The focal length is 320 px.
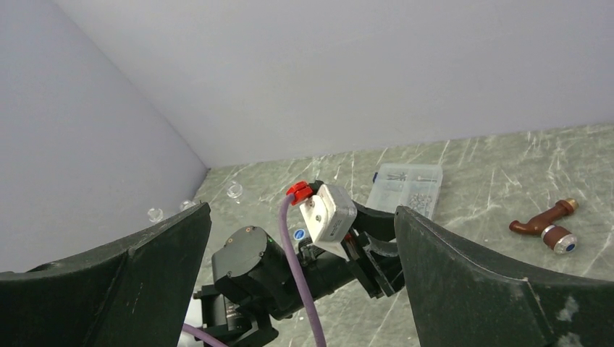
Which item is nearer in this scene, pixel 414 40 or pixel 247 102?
pixel 414 40

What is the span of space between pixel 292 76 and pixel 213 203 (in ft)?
1.540

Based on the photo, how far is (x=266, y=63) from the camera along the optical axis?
0.738 meters

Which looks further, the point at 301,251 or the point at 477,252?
the point at 301,251

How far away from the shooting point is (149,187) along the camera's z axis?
3.067ft

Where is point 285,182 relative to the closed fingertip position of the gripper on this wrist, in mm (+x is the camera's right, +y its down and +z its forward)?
(-71, 11, 744)

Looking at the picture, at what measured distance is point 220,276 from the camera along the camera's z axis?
303 millimetres

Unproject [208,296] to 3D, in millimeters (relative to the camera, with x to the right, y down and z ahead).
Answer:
(-119, 143, 357)

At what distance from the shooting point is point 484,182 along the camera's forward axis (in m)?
0.637

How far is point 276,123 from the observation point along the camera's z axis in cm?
87.7

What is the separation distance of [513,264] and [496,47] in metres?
0.623

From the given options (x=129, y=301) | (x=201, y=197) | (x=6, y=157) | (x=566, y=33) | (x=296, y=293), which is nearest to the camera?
(x=129, y=301)

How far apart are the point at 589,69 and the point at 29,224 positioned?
1156 millimetres

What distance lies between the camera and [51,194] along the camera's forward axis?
71.5 centimetres

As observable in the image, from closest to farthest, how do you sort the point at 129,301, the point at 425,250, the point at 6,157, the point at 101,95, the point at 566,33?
1. the point at 129,301
2. the point at 425,250
3. the point at 566,33
4. the point at 6,157
5. the point at 101,95

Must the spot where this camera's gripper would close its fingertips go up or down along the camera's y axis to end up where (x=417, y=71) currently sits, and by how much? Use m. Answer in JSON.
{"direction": "up", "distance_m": 0.228}

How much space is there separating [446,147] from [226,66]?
1.863ft

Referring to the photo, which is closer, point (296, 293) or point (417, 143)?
point (296, 293)

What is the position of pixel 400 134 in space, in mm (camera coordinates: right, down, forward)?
(218, -95, 783)

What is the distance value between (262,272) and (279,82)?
22.31 inches

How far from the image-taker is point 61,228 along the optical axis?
727 millimetres

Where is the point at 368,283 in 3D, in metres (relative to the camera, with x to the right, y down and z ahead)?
(0.061, 0.122, 0.342)

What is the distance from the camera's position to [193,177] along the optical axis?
1087mm

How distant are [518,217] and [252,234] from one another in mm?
498

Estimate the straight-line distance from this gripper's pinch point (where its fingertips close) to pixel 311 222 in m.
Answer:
0.152

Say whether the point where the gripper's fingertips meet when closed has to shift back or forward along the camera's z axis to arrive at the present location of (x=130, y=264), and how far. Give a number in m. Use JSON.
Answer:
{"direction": "back", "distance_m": 0.063}

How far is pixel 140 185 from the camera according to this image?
2.988 feet
